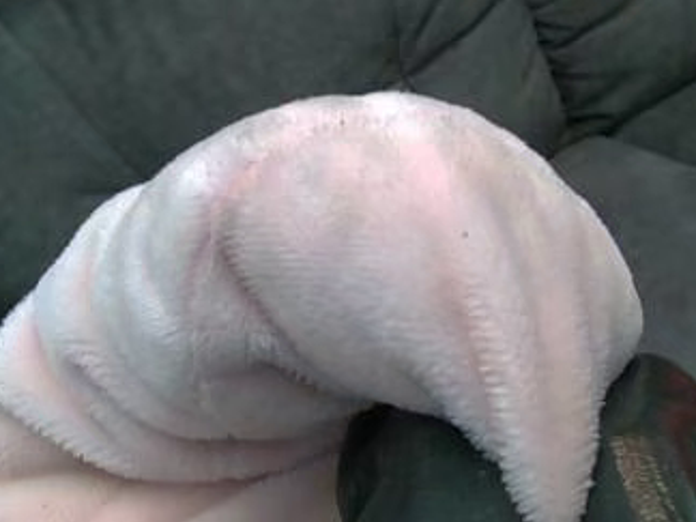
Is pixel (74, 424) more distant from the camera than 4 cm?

Yes

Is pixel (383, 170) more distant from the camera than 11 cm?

No

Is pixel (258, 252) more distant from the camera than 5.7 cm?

Yes

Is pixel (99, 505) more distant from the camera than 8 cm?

Yes

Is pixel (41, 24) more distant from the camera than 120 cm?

No

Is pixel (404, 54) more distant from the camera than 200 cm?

No

